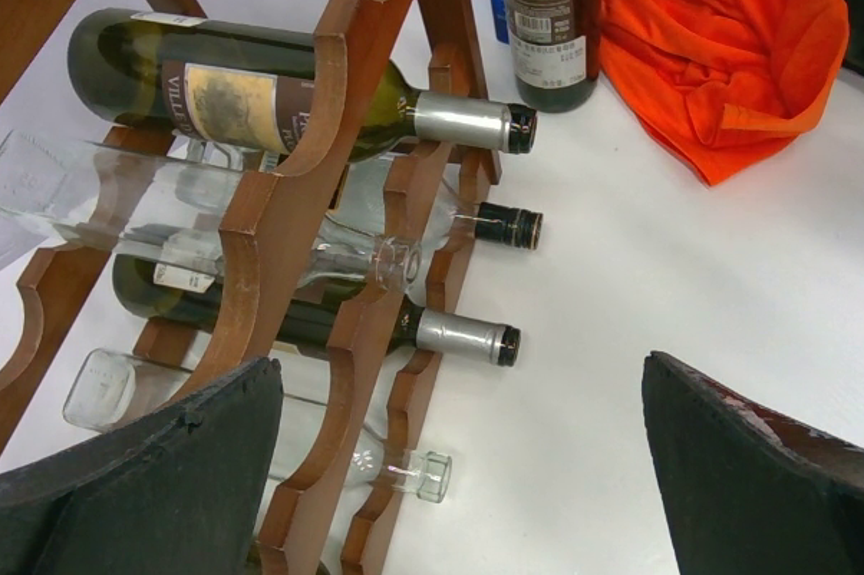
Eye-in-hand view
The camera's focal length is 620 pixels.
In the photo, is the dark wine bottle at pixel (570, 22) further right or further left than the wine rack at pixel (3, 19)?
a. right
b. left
a
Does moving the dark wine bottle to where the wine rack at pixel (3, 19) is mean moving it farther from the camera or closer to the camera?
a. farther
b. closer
b
